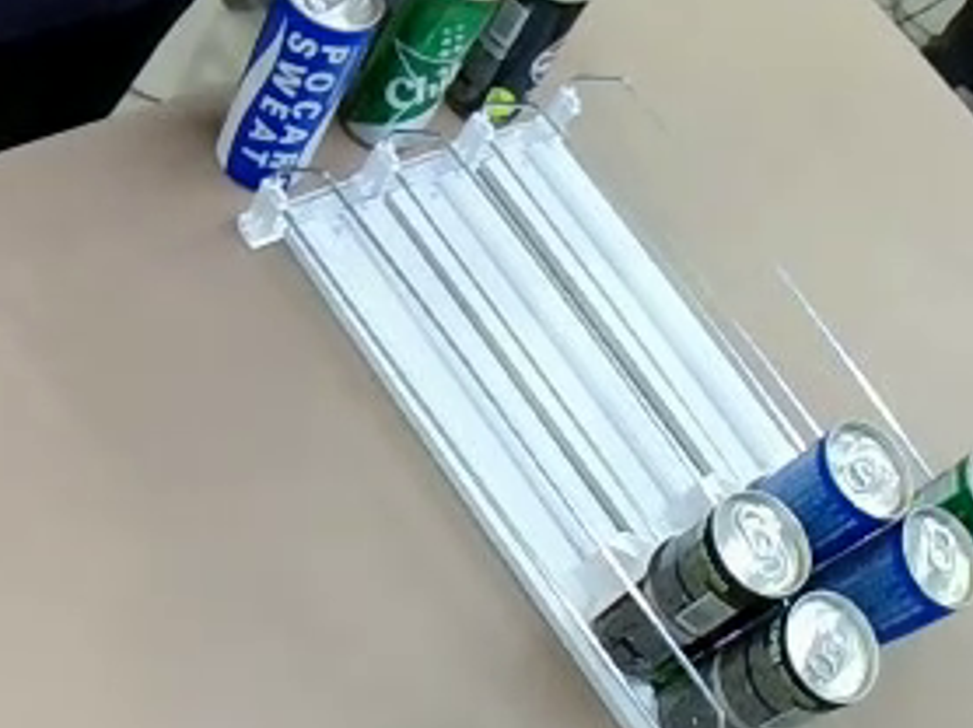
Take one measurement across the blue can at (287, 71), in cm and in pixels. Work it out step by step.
Actual span: about 4.8 cm
Edge pixels: (252, 56), (339, 94)
Apparent span = sqrt((339 - 252)^2 + (94 - 56)^2) = 95 px
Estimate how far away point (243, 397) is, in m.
0.618
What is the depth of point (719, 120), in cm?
87.4
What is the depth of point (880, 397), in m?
0.820
